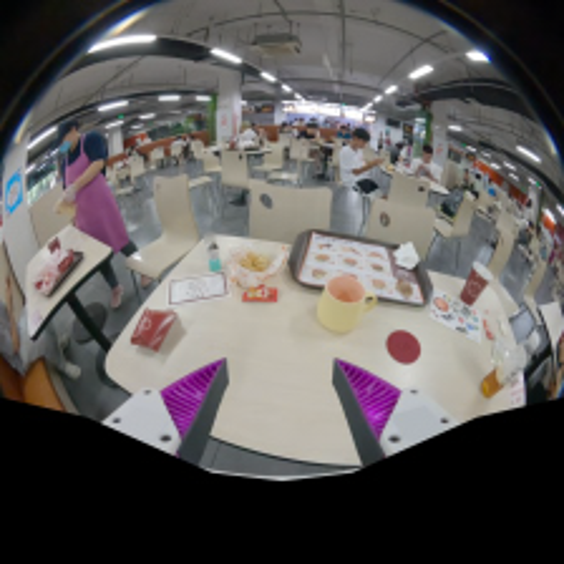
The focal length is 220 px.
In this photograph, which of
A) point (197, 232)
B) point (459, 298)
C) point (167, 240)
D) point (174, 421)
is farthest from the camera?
point (167, 240)

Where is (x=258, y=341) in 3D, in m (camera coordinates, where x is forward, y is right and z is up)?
(0.440, -0.050, -0.123)

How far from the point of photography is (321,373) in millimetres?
384

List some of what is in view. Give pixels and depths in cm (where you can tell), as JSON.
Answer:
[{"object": "dark tray", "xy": [356, 260], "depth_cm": 64.7}, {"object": "yellow bowl", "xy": [255, 260], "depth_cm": 59.0}, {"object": "orange drink", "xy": [494, 376]}, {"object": "pale table", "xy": [265, 353], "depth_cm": 41.7}, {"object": "green bottle", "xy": [215, 263], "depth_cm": 58.0}]

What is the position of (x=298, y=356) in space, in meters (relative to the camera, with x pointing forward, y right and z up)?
(0.414, 0.032, -0.147)

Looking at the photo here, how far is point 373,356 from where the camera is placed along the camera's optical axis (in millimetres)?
409

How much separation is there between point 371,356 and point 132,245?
154.6 cm

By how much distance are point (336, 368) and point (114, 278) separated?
191.6 centimetres

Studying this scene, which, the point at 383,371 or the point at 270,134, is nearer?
the point at 383,371

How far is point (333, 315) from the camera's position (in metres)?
0.425

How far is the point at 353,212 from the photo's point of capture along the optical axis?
3.003 metres

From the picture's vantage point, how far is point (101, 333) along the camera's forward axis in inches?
40.77

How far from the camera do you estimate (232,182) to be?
2083 millimetres

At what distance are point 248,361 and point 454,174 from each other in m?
7.487

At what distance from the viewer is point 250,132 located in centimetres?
395.4

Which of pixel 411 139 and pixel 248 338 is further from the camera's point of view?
pixel 411 139

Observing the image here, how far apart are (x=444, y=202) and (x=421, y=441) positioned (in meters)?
3.032

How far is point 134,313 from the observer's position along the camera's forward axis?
1.458m
